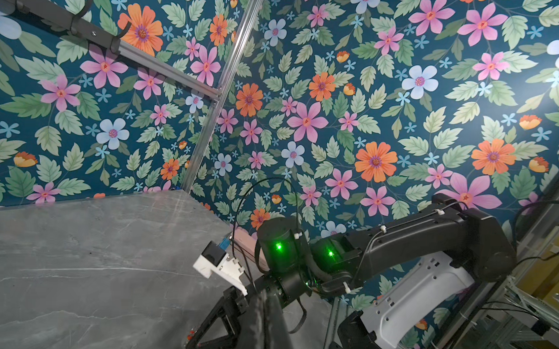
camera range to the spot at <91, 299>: 14.6 in
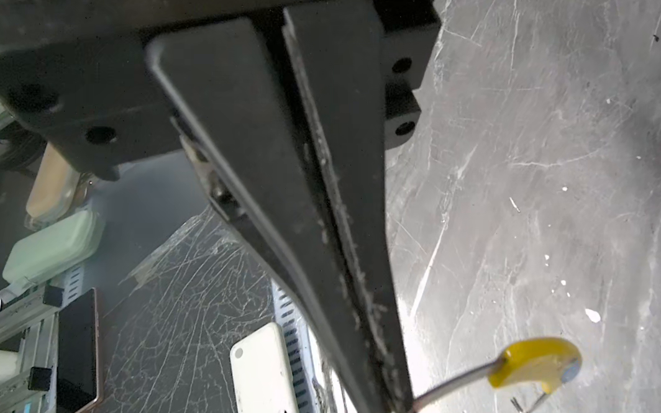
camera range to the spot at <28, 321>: 29.4 in
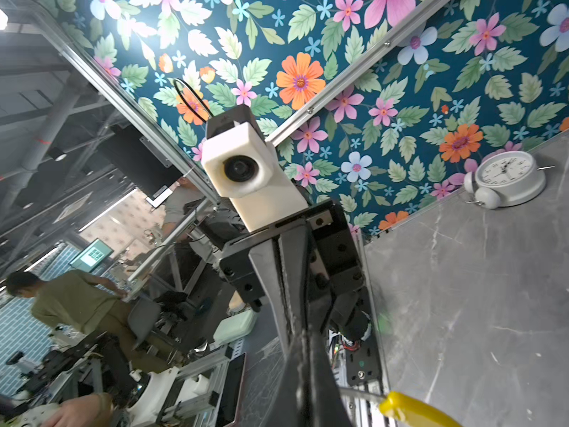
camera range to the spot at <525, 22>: 17.6 in
